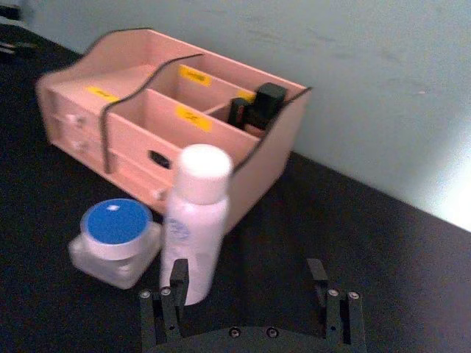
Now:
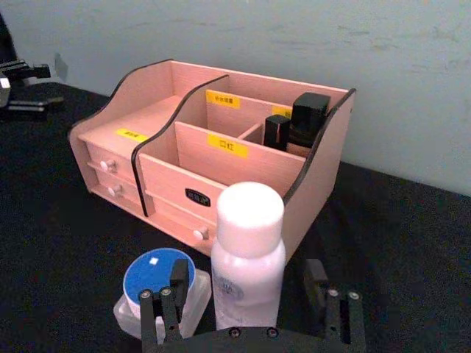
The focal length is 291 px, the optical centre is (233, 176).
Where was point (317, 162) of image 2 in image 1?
[269, 145]
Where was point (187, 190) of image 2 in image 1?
[151, 152]
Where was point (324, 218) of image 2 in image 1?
[269, 196]
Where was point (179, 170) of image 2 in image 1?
[146, 132]
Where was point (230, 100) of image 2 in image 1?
[201, 77]
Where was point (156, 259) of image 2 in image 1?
[114, 207]
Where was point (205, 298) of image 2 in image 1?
[155, 248]
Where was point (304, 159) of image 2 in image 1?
[258, 140]
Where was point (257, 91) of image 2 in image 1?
[228, 74]
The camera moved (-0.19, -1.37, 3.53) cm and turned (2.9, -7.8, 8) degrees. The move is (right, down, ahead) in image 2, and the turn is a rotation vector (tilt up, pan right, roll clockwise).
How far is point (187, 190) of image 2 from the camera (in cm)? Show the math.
In image 1: (151, 152)
Lens distortion: small
With the camera's turn undone = (151, 152) rotated by (-2.9, 7.8, -8) degrees = (191, 176)
Parallax in y = 176 - 190 = -14 px
Pixels from centre = 176 - 176 = 0 px
Depth = (focal length * move down - pixels from centre * move ahead) / parallax = (291 * (-1.37) - 0 * 3.53) / (-14) = (-398.67 - 0) / (-14) = -398.67 / (-14) = 28.5 cm
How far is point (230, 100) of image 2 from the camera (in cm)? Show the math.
In image 1: (201, 77)
Lens distortion: small
With the camera's turn undone = (201, 77) rotated by (-2.9, 7.8, -8) degrees = (229, 96)
Parallax in y = 96 - 100 = -4 px, too small to triangulate
Depth: about 34.3 cm
